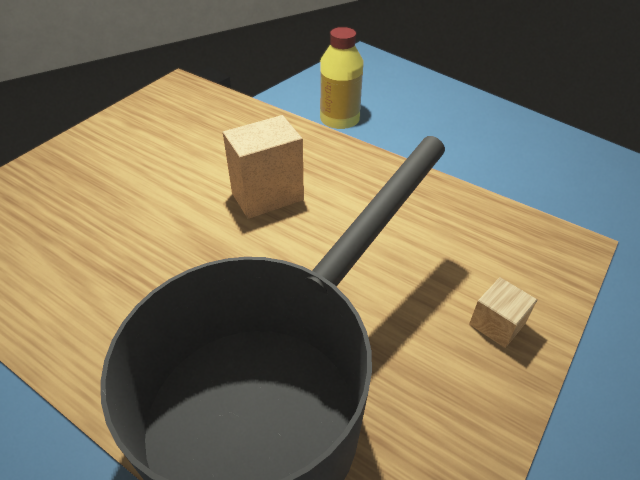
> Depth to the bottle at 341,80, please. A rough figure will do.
62 cm
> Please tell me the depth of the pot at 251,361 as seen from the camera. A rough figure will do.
43 cm
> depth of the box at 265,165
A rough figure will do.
52 cm
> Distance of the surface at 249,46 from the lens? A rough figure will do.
280 cm
